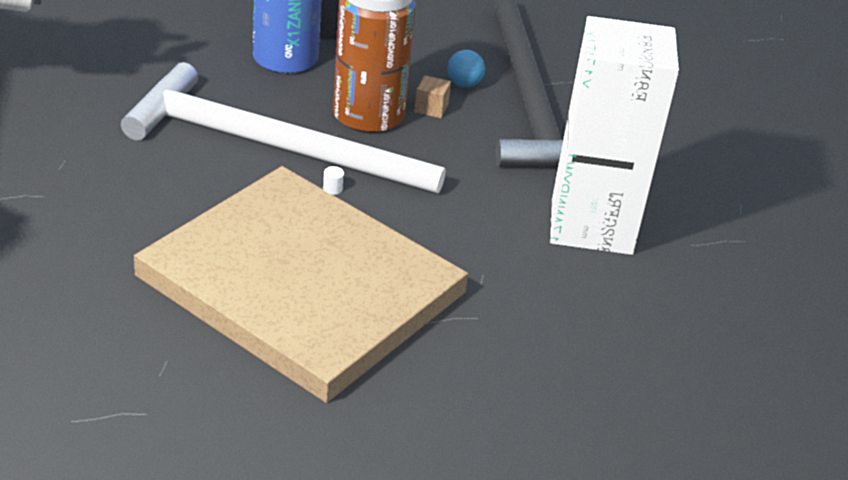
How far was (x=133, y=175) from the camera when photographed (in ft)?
4.055

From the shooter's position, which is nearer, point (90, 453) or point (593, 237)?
point (90, 453)

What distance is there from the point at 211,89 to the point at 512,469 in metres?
0.569

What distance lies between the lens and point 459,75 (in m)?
1.385

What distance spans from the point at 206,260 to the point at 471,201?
10.77 inches

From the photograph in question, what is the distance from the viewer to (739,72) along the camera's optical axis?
1487mm

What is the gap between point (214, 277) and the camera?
109.9cm

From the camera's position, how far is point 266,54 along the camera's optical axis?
138.1cm

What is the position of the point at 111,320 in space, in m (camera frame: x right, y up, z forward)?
(-0.257, -0.066, 1.082)

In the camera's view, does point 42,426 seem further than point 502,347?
No

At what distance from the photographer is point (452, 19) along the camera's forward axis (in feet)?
4.988

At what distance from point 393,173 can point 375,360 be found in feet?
0.803

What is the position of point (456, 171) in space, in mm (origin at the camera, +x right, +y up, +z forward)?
(32, 67, 1289)

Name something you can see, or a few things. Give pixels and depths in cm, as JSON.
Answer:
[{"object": "box", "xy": [302, 280], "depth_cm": 110.7}, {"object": "cap", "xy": [333, 180], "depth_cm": 123.1}]

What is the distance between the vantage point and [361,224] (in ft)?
3.847

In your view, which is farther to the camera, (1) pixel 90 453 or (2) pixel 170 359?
(2) pixel 170 359

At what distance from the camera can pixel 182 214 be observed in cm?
119.8

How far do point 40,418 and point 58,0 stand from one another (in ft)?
2.090
